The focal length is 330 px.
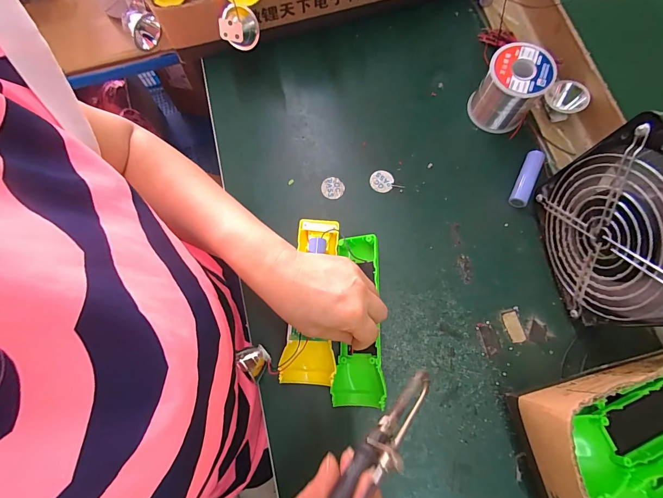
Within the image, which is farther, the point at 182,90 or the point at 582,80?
the point at 182,90

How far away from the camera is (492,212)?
369 millimetres

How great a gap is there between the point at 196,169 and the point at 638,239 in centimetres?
37.3

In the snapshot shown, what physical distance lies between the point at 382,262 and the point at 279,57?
0.976 ft

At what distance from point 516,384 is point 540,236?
157mm

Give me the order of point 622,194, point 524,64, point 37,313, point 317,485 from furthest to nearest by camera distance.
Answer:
1. point 524,64
2. point 622,194
3. point 317,485
4. point 37,313

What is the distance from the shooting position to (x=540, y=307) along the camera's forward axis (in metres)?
0.340

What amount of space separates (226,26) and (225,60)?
0.070 m

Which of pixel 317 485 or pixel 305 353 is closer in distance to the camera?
pixel 317 485

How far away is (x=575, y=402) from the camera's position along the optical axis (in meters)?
0.235

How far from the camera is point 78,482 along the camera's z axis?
0.133 m

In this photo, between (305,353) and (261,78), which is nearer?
(305,353)

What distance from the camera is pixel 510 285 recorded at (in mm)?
347

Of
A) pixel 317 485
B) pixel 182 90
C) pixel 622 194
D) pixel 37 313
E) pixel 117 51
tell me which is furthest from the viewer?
pixel 182 90

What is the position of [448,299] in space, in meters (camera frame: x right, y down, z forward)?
(0.122, 0.052, 0.346)

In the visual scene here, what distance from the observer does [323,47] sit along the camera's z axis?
0.434 m

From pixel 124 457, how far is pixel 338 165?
32.6cm

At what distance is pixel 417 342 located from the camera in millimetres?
334

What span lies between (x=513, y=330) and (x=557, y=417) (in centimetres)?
10.4

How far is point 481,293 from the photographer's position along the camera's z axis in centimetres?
34.6

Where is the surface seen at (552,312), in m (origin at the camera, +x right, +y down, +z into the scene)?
(0.225, 0.065, 0.338)

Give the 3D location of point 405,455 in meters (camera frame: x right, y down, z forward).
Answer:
(0.068, 0.192, 0.308)

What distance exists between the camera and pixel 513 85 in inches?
13.33
